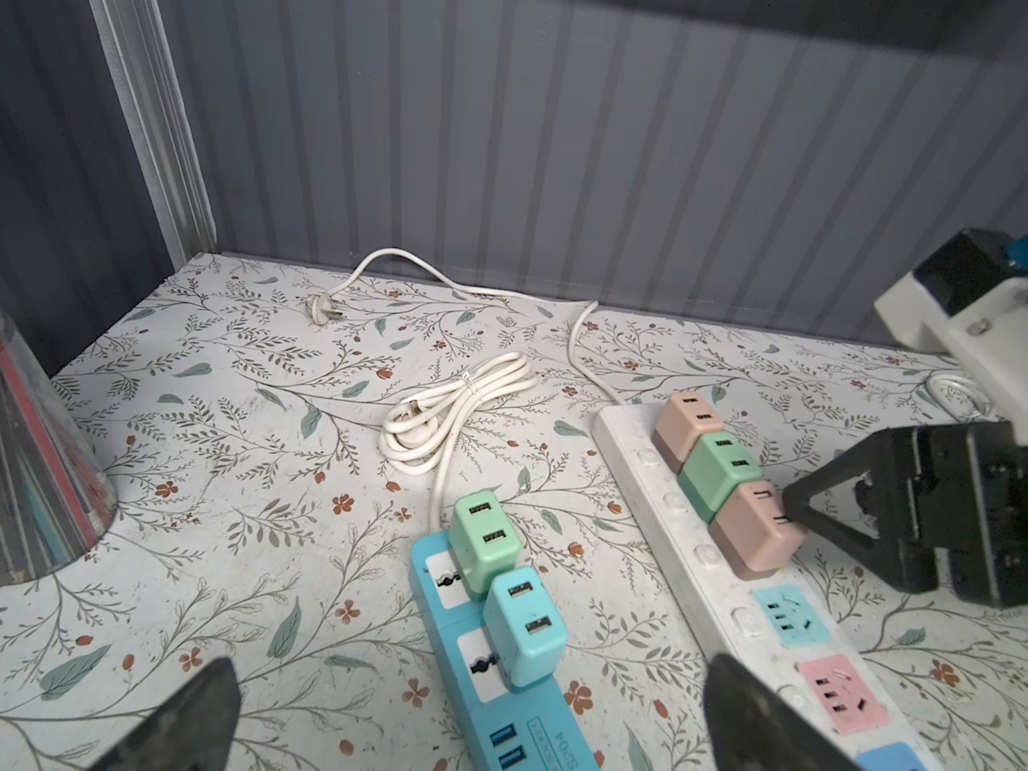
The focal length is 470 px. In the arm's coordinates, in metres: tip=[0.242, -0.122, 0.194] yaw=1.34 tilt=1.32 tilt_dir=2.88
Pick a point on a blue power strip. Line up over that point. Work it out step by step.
Blue power strip: at (530, 764)
Spot straight below the gripper: below the image
Error right in the image ≈ 0.046 m
Error up in the image ≈ 0.027 m
Image right, in the arm's axes = (cos(yaw), sin(yaw)) = (cos(1.34), sin(1.34)) = (0.229, 0.973)
Image up, in the arm's axes = (-sin(yaw), cos(yaw)) = (-0.973, 0.229)
Move = error right × image right + error up × image up = 0.046 × (0.229, 0.973) + 0.027 × (-0.973, 0.229) = (-0.016, 0.051) m
Goal = tip + move = (0.242, -0.122) + (-0.016, 0.051) = (0.226, -0.071) m
Length of the move = √((-0.016)² + 0.051²) = 0.053 m
Lined up before moving (within 0.02 m)? 0.053 ≥ 0.02, so no
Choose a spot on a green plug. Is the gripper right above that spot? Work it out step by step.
Green plug: at (484, 540)
Spot straight below the gripper: below the image
Error right in the image ≈ 0.021 m
Error up in the image ≈ 0.110 m
Image right, in the arm's axes = (cos(yaw), sin(yaw)) = (cos(1.34), sin(1.34)) = (0.229, 0.973)
Image up, in the arm's axes = (-sin(yaw), cos(yaw)) = (-0.973, 0.229)
Move = error right × image right + error up × image up = 0.021 × (0.229, 0.973) + 0.110 × (-0.973, 0.229) = (-0.102, 0.046) m
Goal = tip + move = (0.242, -0.122) + (-0.102, 0.046) = (0.140, -0.076) m
Length of the move = √((-0.102)² + 0.046²) = 0.112 m
Lined up (within 0.02 m)? 0.112 ≥ 0.02, so no
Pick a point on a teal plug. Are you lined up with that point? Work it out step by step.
Teal plug: at (523, 627)
Spot straight below the gripper: below the image
Error right in the image ≈ 0.039 m
Error up in the image ≈ 0.067 m
Image right, in the arm's axes = (cos(yaw), sin(yaw)) = (cos(1.34), sin(1.34)) = (0.229, 0.973)
Image up, in the arm's axes = (-sin(yaw), cos(yaw)) = (-0.973, 0.229)
Move = error right × image right + error up × image up = 0.039 × (0.229, 0.973) + 0.067 × (-0.973, 0.229) = (-0.056, 0.053) m
Goal = tip + move = (0.242, -0.122) + (-0.056, 0.053) = (0.186, -0.069) m
Length of the move = √((-0.056)² + 0.053²) = 0.077 m
Lined up (within 0.02 m)? 0.077 ≥ 0.02, so no
